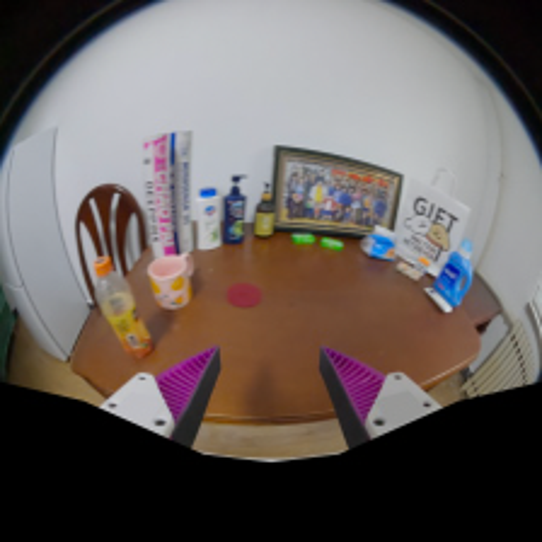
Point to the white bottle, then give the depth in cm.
(206, 223), 64.6 centimeters
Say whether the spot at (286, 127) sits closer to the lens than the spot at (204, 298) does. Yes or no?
No.
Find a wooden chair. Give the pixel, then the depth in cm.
(105, 226), 70.4 centimeters
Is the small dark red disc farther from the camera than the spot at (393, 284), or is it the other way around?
The spot at (393, 284) lies farther out.
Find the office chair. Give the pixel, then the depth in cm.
I don't see an office chair.
